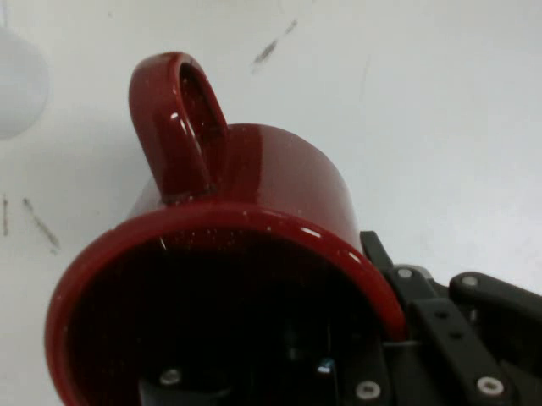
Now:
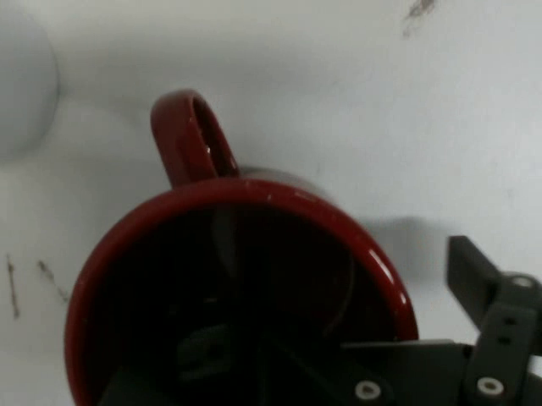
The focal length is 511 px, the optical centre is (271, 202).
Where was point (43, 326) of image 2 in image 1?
[22, 241]
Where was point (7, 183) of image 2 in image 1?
[10, 148]
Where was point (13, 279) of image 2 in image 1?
[6, 210]
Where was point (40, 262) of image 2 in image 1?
[24, 199]
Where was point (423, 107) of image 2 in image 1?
[263, 111]
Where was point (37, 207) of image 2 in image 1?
[27, 163]
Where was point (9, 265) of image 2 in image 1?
[5, 200]
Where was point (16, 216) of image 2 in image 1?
[13, 169]
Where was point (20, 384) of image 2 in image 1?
[1, 282]
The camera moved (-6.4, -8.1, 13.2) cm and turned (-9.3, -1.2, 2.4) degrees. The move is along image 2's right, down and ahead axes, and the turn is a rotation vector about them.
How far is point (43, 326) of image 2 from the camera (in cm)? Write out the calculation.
Same point in image 1: (22, 241)
Lens distortion: small
With the camera's turn undone = (22, 241) rotated by (9.3, 1.2, -2.4) degrees = (35, 168)
Disparity in y = 168 - 326 = -158 px
Pixels from centre = 168 - 202 = -34 px
Depth = (focal length * move down - pixels from centre * move ahead) / disparity = (511 * (-8.1) - (-34) * 13.2) / (-158) = (-4139.1 - (-448.8)) / (-158) = -3690.3 / (-158) = 23.4 cm
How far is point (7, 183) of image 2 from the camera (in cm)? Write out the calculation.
Same point in image 1: (10, 148)
Lens distortion: small
With the camera's turn undone = (10, 148) rotated by (9.3, 1.2, -2.4) degrees = (12, 74)
Disparity in y = 74 - 183 = -109 px
Pixels from centre = 74 - 202 = -128 px
Depth = (focal length * move down - pixels from centre * move ahead) / disparity = (511 * (-8.1) - (-128) * 13.2) / (-109) = (-4139.1 - (-1689.6)) / (-109) = -2449.5 / (-109) = 22.5 cm
